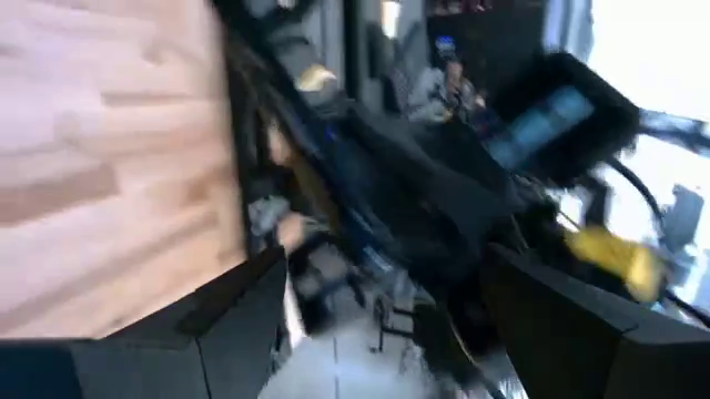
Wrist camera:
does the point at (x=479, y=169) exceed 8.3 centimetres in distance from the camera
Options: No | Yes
Yes
